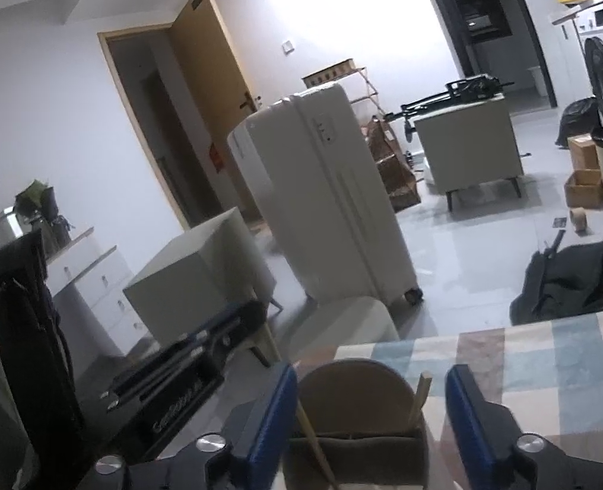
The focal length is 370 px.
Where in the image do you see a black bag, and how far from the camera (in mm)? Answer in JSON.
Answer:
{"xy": [583, 278], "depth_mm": 724}

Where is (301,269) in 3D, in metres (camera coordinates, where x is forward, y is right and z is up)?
(1.206, -0.001, -0.081)

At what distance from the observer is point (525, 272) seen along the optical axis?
3.311ft

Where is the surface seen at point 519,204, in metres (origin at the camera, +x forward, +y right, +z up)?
(1.415, 0.957, 0.201)

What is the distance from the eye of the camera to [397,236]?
1051 millimetres

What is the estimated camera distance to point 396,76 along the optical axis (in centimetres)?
248.7

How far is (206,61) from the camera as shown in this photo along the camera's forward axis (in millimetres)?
2701

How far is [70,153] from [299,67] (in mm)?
1830

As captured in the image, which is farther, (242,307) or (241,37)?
(241,37)

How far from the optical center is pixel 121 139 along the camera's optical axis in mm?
2368

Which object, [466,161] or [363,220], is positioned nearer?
[363,220]

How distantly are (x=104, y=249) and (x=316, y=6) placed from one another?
7.500 feet

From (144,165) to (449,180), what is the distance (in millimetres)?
2107

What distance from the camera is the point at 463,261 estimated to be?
1.245 meters

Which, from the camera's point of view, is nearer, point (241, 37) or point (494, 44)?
point (241, 37)

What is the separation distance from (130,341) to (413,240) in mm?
1532

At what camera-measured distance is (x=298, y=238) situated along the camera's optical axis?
3.260 ft

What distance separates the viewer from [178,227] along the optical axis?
2705mm
